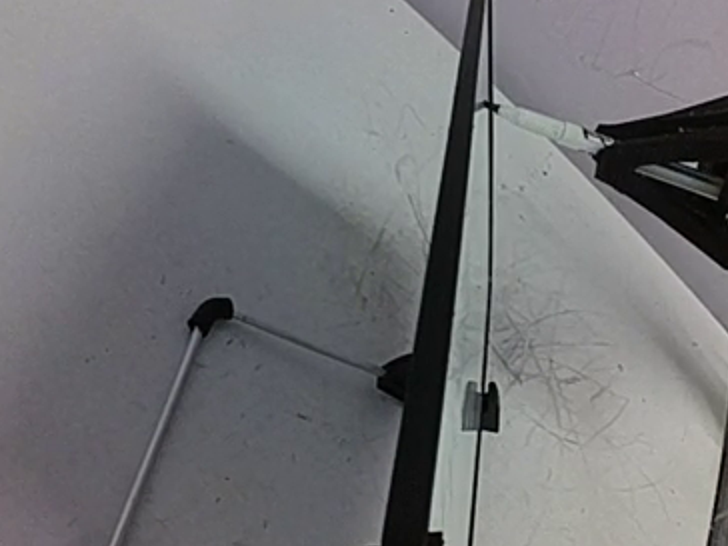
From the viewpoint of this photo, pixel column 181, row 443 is 0.283 m away.
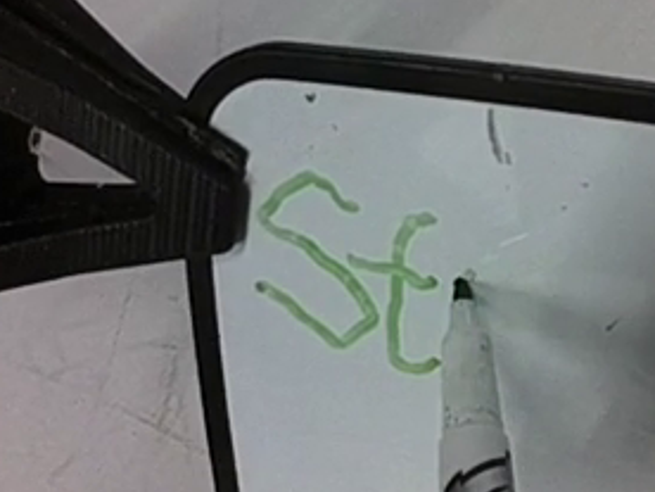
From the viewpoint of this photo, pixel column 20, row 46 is 0.136 m away.
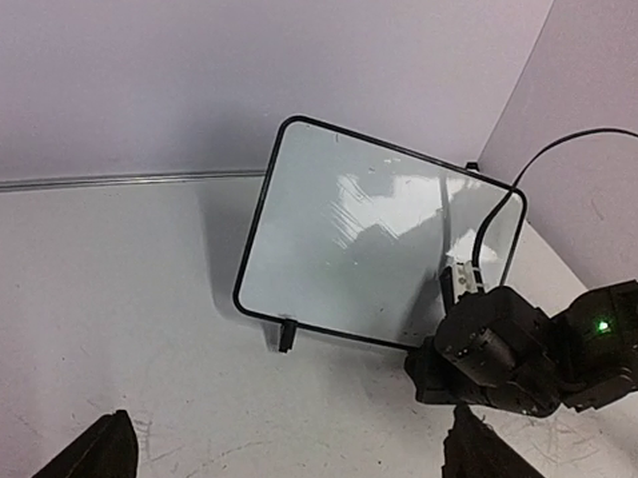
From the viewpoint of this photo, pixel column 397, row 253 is 0.480 m away.
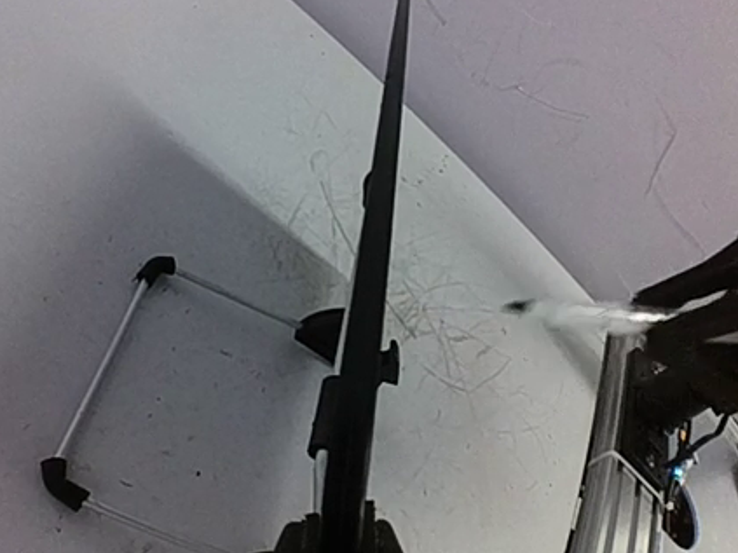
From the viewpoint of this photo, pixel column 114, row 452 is 0.255 m away.
